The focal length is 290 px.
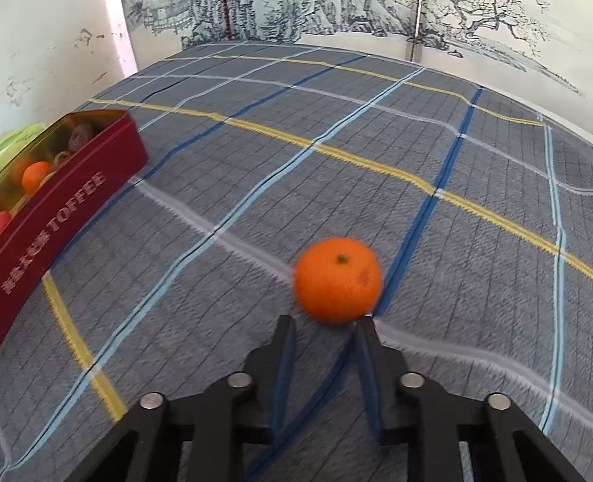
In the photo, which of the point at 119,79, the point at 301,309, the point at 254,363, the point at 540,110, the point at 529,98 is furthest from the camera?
the point at 119,79

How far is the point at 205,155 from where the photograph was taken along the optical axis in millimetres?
229

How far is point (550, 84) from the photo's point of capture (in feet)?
1.153

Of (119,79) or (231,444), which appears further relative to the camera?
(119,79)

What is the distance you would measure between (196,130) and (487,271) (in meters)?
0.273

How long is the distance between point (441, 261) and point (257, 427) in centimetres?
12.7

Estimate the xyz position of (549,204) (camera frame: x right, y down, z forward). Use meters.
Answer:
(0.205, -0.031, 0.171)

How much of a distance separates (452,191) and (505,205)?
0.144 ft

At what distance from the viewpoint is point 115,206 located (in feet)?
0.652

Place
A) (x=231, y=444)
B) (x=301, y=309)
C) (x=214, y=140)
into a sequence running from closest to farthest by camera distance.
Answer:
1. (x=231, y=444)
2. (x=301, y=309)
3. (x=214, y=140)

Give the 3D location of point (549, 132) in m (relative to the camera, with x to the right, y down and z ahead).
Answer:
(0.316, -0.143, 0.247)

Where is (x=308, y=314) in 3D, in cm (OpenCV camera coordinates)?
(0.5, 3.1, 12.3)

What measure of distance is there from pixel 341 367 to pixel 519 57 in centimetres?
64.0

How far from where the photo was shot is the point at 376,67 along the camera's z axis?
1.235 feet

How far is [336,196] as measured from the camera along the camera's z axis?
0.605ft

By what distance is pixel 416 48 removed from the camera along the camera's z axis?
1.615ft

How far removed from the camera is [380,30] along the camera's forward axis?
1.638ft

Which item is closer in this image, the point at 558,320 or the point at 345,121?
the point at 558,320

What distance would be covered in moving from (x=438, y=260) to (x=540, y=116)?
14.88 inches

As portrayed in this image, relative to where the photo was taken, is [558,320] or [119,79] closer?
[558,320]

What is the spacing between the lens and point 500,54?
1.270ft

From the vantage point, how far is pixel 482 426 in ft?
0.183
